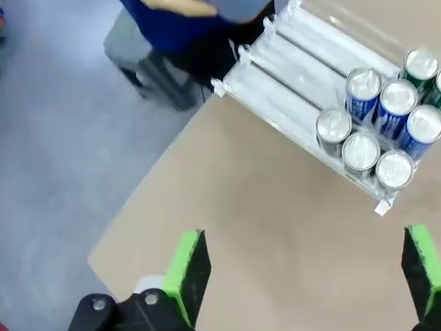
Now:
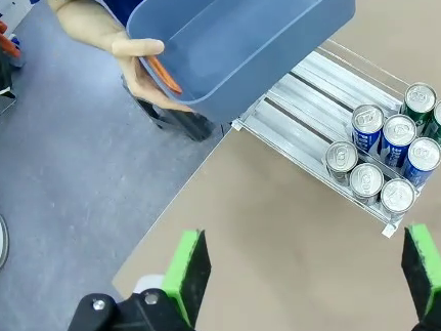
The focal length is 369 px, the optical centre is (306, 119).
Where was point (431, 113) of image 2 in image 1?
[432, 80]
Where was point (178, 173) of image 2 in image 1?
[162, 144]
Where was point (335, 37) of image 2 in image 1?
out of view
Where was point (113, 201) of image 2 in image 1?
[95, 173]
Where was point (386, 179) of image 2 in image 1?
[381, 152]
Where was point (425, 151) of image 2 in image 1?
[425, 121]
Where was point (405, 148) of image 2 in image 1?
[404, 117]
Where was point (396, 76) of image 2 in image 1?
[393, 42]
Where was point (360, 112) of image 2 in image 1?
[355, 76]
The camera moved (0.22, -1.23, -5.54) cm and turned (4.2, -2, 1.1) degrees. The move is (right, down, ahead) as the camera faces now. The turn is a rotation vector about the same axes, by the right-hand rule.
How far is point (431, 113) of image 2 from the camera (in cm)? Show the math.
Same point in image 1: (432, 80)
Lens distortion: too large to triangulate
Depth by eye ≈ 57.0 cm
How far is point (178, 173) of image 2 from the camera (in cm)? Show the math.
Same point in image 1: (162, 144)
Lens distortion: too large to triangulate
Depth by eye ≈ 168.5 cm
